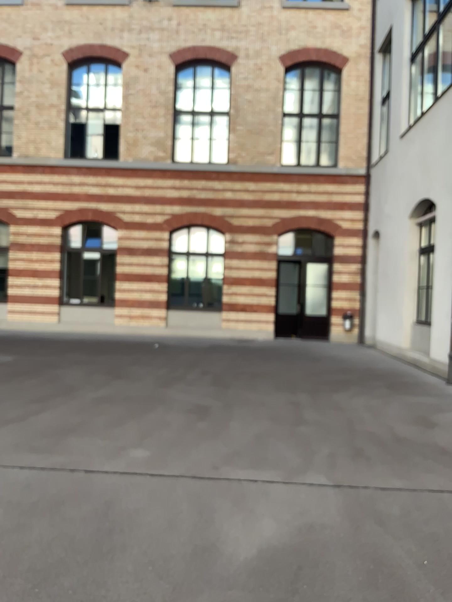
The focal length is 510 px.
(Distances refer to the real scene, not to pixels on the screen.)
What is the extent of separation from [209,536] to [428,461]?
224 cm

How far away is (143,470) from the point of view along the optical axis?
3693 mm

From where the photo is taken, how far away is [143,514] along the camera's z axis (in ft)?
9.82

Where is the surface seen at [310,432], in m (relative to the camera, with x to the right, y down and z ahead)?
(0.79, 1.26, 4.81)

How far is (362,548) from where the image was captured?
273 centimetres

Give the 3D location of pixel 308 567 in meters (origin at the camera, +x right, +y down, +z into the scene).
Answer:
(0.40, 1.33, 2.54)

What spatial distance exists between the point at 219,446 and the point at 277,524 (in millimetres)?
1414

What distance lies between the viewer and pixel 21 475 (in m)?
3.50

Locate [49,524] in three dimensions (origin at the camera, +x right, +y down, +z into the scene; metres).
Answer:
(-0.99, 1.25, 2.84)

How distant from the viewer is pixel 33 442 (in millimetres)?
4125

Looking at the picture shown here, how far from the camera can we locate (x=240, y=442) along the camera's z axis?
4.47 meters

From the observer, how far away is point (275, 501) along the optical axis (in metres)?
3.29

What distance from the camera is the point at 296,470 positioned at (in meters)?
3.86

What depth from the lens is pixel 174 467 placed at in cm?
378
